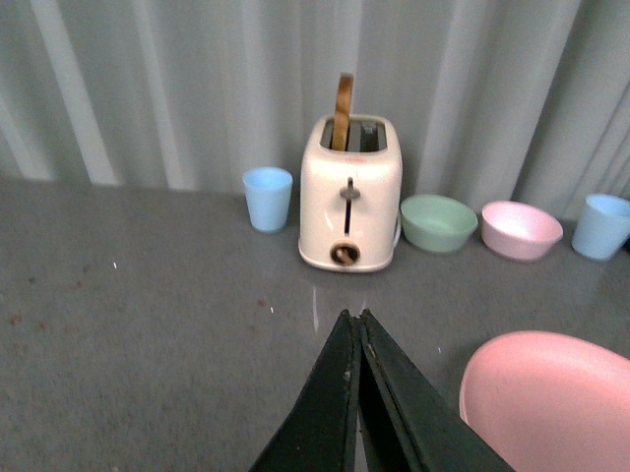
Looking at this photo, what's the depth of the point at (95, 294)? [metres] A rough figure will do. It's 0.50 m away.
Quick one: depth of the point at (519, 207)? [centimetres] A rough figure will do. 67 cm or so.
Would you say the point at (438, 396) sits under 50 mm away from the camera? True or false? False
